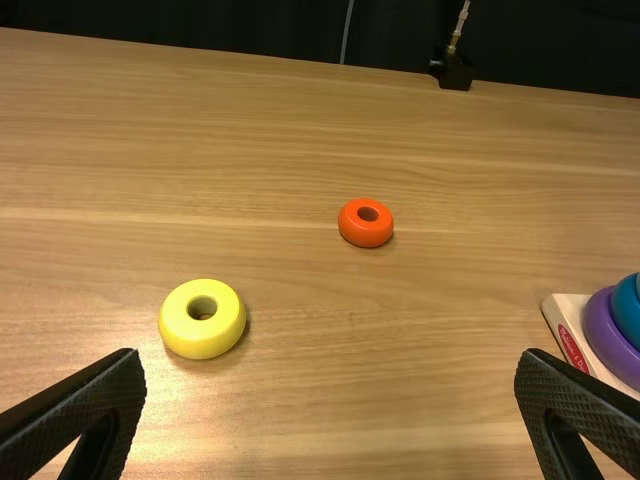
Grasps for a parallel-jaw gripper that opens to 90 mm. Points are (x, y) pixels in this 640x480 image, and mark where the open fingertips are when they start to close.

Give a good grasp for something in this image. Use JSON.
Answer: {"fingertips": [[140, 337], [263, 315]]}

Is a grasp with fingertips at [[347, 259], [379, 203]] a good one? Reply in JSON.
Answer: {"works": true}

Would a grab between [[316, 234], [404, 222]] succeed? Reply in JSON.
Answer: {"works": true}

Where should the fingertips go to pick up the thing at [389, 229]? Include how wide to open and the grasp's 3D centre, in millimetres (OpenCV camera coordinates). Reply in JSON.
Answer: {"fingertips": [[325, 218], [403, 240]], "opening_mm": 64, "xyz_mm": [32, -7, 311]}

